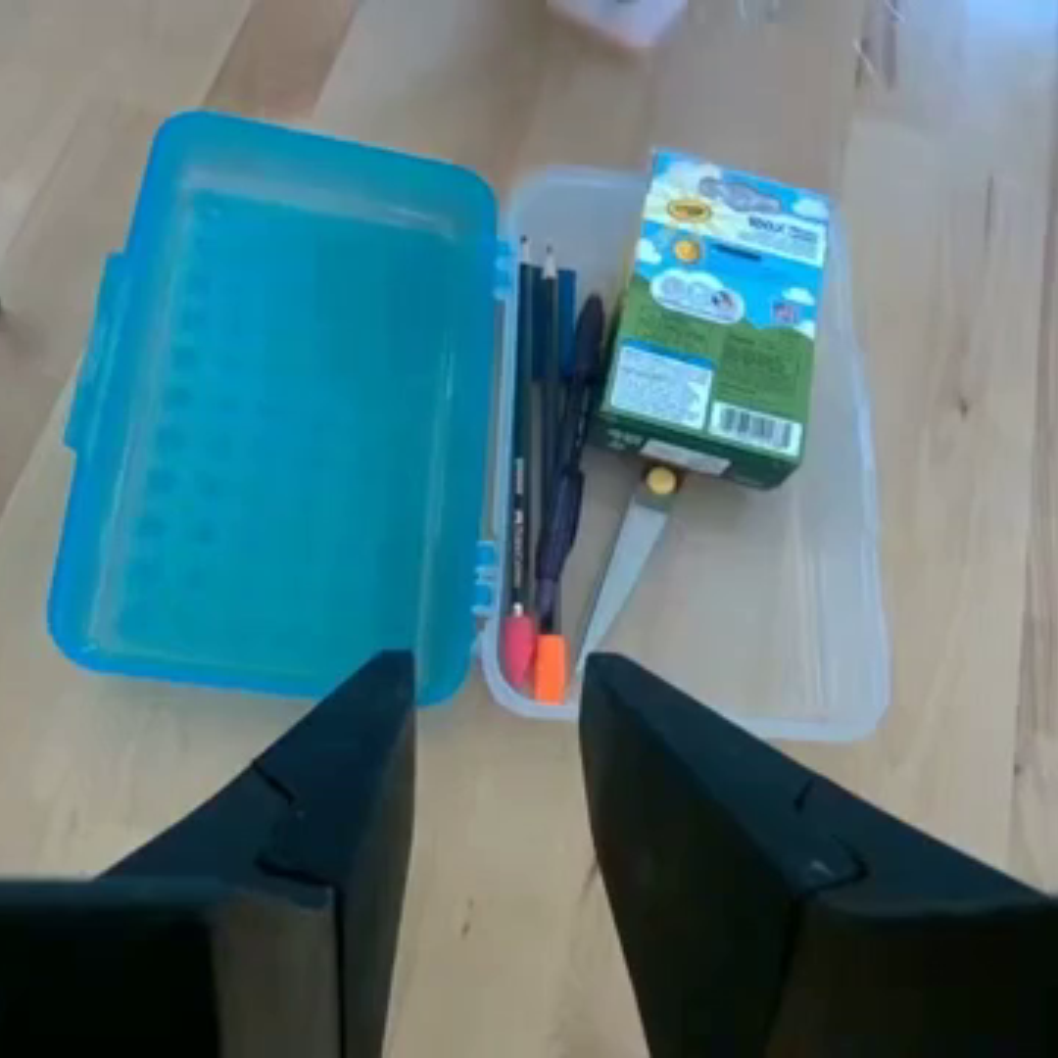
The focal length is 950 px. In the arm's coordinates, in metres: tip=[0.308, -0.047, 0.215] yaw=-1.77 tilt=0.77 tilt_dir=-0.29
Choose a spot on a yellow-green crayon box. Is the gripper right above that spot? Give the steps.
Yellow-green crayon box: at (715, 333)
Going straight down, the gripper lands at: (391, 868)
Gap right in the picture ≈ 0.113 m
Gap up in the picture ≈ 0.180 m
Picture right, in the arm's axes = (cos(yaw), sin(yaw)) = (cos(-1.77), sin(-1.77)) = (-0.198, -0.980)
Picture up, in the arm's axes = (-sin(yaw), cos(yaw)) = (0.980, -0.198)
Move = gap right · picture right + gap up · picture up = 0.113 · (-0.198, -0.980) + 0.180 · (0.980, -0.198) = (0.154, -0.146) m
Goal = tip + move = (0.308, -0.047) + (0.154, -0.146) = (0.462, -0.193) m
Length of the move = √(0.154² + (-0.146)²) = 0.212 m
Lined up (within 0.02 m)? 0.212 ≥ 0.02, so no
